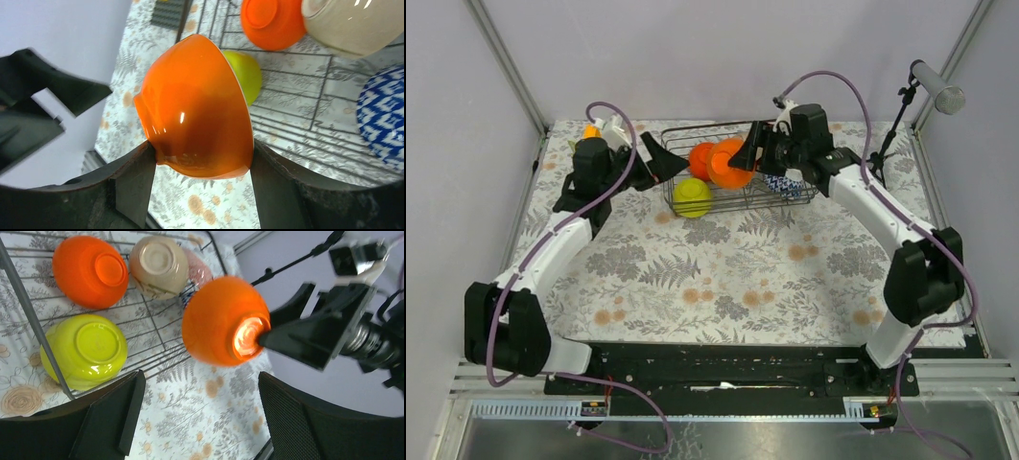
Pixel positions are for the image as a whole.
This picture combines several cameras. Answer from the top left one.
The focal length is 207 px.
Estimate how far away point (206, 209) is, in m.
0.421
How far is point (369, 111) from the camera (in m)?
0.195
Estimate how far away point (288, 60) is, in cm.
33.4
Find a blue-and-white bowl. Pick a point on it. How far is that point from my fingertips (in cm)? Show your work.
Where the fingertips would meet: at (202, 142), depth ≈ 14.9 cm
Blue-and-white bowl: at (383, 114), depth ≈ 18.3 cm
Ahead = object depth - fingertip depth = 18.3 - 14.9 = 3.4 cm
Right of the fingertips ≈ 16.3 cm
Down from the fingertips ≈ -2.0 cm
Straight-line distance = √(ahead² + right² + down²) = √(3.4² + 16.3² + (-2.0)²) = 16.8 cm
